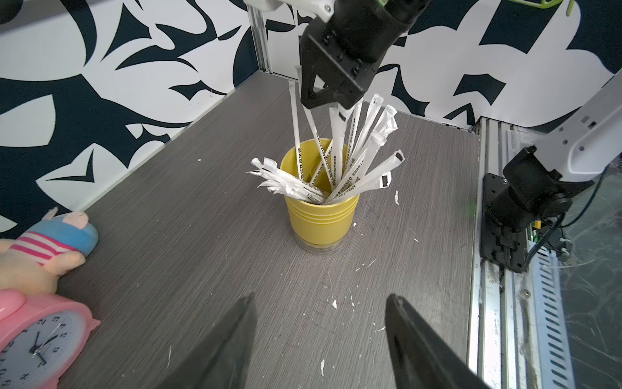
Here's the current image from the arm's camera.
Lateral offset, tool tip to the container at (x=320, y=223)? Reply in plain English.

Maybe 0.5 cm right.

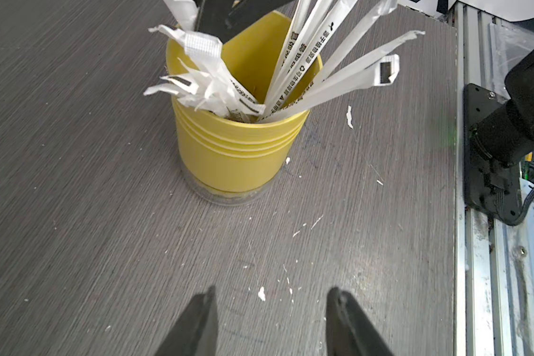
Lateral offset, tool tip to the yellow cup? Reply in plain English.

Maybe 2.4 cm left.

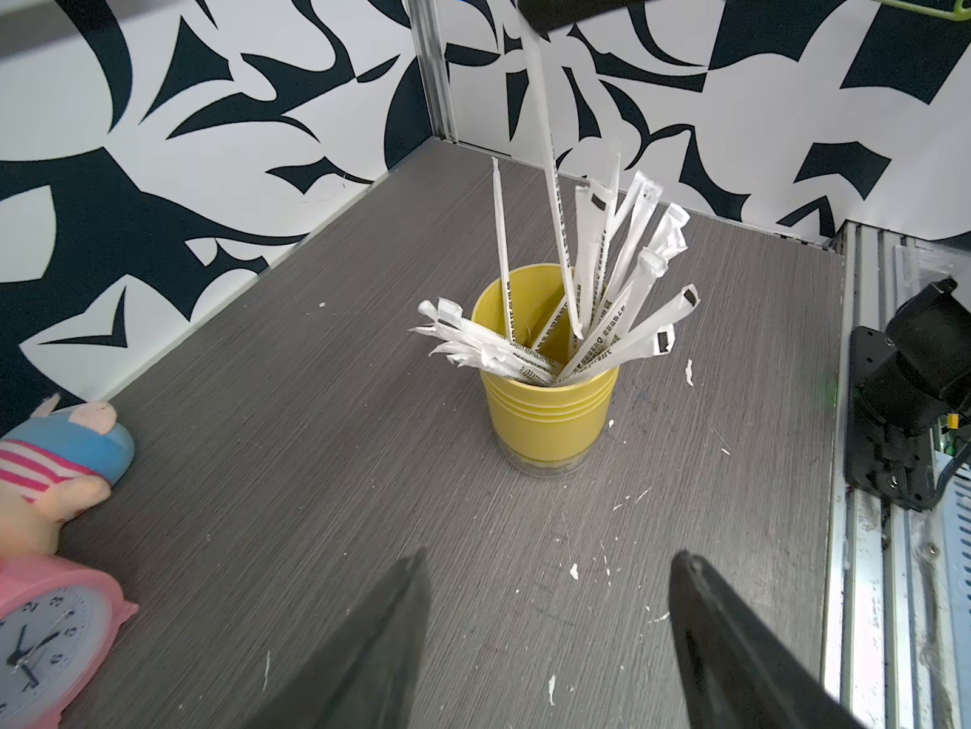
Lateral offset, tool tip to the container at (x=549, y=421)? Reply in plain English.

Maybe 0.6 cm right.

